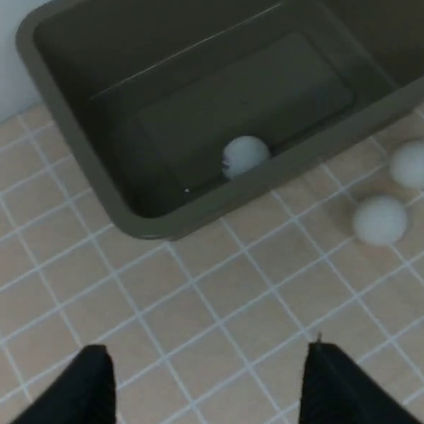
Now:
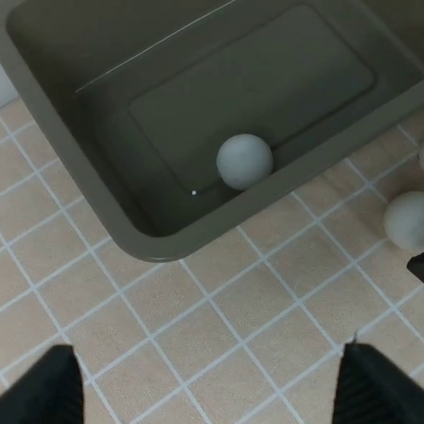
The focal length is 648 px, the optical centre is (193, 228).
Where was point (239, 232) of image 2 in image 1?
[224, 225]
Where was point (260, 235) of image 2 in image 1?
[243, 229]
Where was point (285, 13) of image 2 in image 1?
[275, 39]
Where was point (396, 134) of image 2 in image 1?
[368, 147]
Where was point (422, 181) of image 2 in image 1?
[388, 187]
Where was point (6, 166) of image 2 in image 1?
[19, 162]
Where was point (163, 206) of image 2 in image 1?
[156, 202]
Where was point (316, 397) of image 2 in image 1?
[283, 372]
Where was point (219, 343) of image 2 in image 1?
[199, 321]
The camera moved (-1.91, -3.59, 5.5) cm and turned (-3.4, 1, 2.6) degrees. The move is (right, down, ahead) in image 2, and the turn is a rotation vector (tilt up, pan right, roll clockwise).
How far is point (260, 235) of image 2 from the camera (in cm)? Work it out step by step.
Same point in image 1: (243, 229)
Lens distortion: small
Corrected for the turn = (243, 229) rotated by (3.4, -1, -2.6) degrees = (231, 189)
Disparity in y = 189 - 235 = -46 px
Pixels from centre = 189 - 228 = -39 px
Depth = (focal length · move down - pixels from centre · move ahead) / disparity = (648 · (-3.59) - (-39) · 5.5) / (-46) = (-2326.32 - (-214.5)) / (-46) = -2111.82 / (-46) = 45.9 cm
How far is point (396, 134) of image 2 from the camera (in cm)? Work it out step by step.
Same point in image 1: (368, 147)
Lens distortion: small
Corrected for the turn = (368, 147) rotated by (3.4, -1, -2.6) degrees = (353, 100)
Disparity in x = 353 - 396 = -43 px
Pixels from centre = 353 - 193 = 160 px
Depth = (focal length · move right - pixels from centre · move ahead) / disparity = (648 · (-1.91) - 160 · 5.5) / (-43) = (-1237.68 - 880) / (-43) = -2117.68 / (-43) = 49.2 cm
